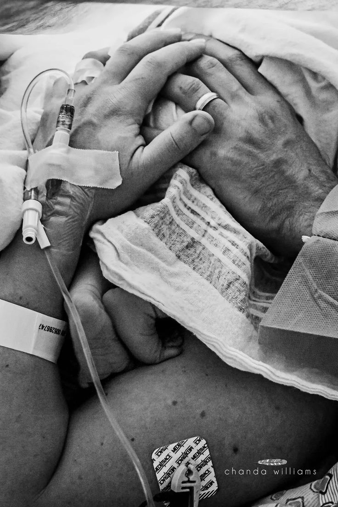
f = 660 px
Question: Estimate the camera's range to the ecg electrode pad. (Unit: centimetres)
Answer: Depth: 44.2 centimeters.

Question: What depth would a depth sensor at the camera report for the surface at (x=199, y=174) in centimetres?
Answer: Looks like 50.6 centimeters.

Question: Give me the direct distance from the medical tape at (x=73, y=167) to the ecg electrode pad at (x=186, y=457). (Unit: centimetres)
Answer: Looks like 21.5 centimeters.

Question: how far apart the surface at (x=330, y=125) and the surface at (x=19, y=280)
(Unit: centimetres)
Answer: I'd say 25.1 centimeters.

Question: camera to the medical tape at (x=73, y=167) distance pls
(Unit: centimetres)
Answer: About 47.2 centimeters.

